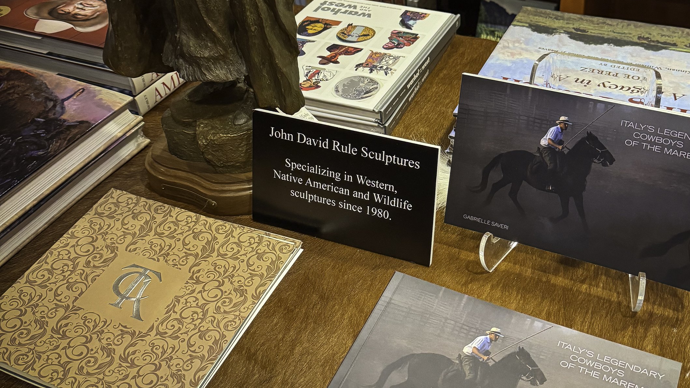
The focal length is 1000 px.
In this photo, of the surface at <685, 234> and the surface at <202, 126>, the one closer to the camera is the surface at <685, 234>.
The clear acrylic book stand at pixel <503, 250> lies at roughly 955 mm from the camera.
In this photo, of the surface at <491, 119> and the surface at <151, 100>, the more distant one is the surface at <151, 100>.
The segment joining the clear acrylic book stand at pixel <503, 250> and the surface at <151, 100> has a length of 465 mm.
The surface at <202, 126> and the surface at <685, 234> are 470 mm apart.
